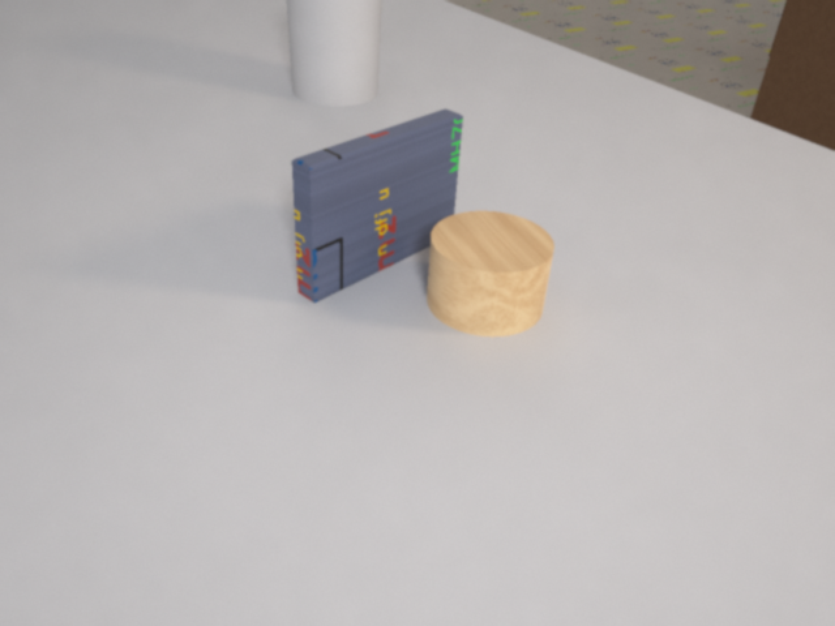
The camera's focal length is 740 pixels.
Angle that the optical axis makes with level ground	35 deg
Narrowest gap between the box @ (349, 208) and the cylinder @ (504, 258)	17 millimeters
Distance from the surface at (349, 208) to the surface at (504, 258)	53 millimeters
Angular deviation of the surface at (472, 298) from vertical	0 deg
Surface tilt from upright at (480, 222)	90 deg
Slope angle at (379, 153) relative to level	89 deg
